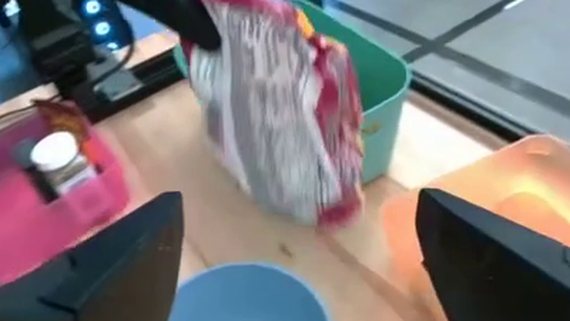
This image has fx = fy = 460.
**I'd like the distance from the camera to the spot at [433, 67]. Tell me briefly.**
Depth: 2.04 m.

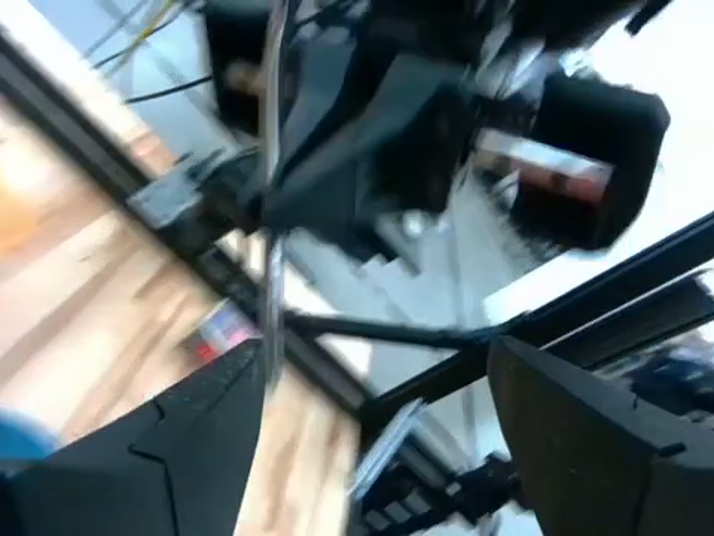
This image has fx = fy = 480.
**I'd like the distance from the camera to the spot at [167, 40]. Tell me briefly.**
Depth: 2.83 m.

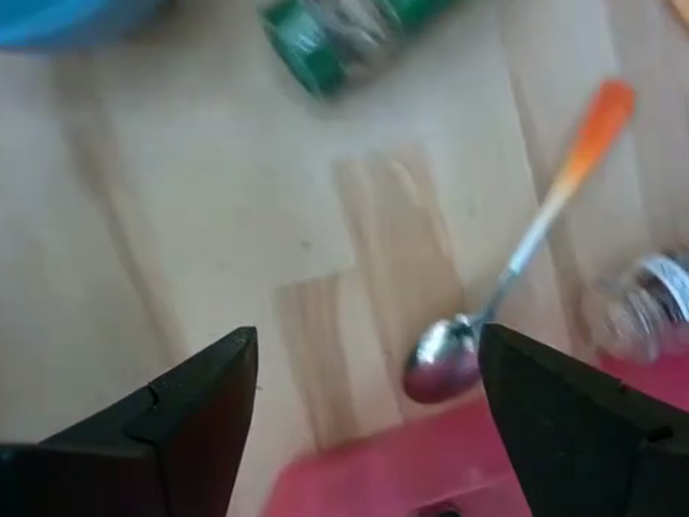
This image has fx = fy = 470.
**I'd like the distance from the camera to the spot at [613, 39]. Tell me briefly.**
Depth: 0.21 m.

